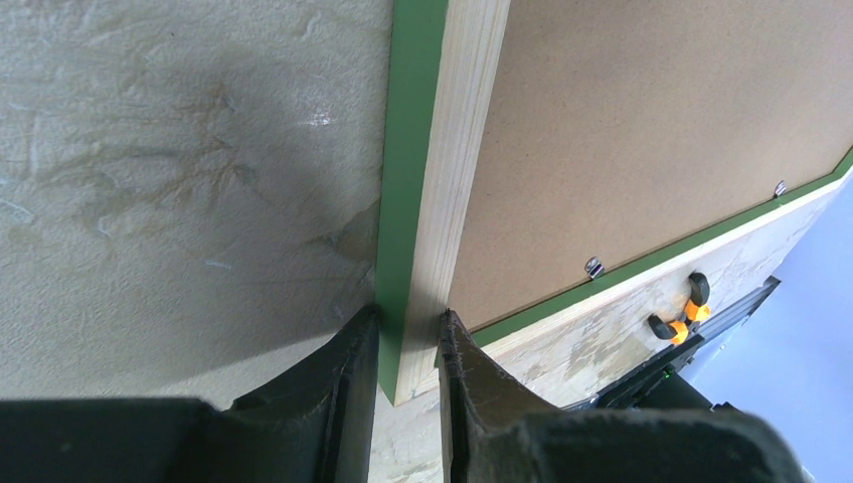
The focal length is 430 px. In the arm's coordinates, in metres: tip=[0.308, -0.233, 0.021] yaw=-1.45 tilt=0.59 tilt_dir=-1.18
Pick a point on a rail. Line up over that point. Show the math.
Rail: at (443, 151)
Spot straight below the gripper: (410, 316)
Offset right in the picture ≈ 0.006 m
Offset up in the picture ≈ 0.065 m
Picture right, in the arm's axes = (cos(yaw), sin(yaw)) = (cos(-1.45), sin(-1.45)) = (0.121, -0.993)
Picture up, in the arm's axes = (-sin(yaw), cos(yaw)) = (0.993, 0.121)
Move = offset right × picture right + offset up × picture up = 0.006 × (0.121, -0.993) + 0.065 × (0.993, 0.121) = (0.065, 0.002) m
Goal = tip + move = (0.308, -0.233) + (0.065, 0.002) = (0.373, -0.231) m
Length of the move = √(0.065² + 0.002²) = 0.065 m
Lined up before moving (within 0.02 m)? 0.065 ≥ 0.02, so no
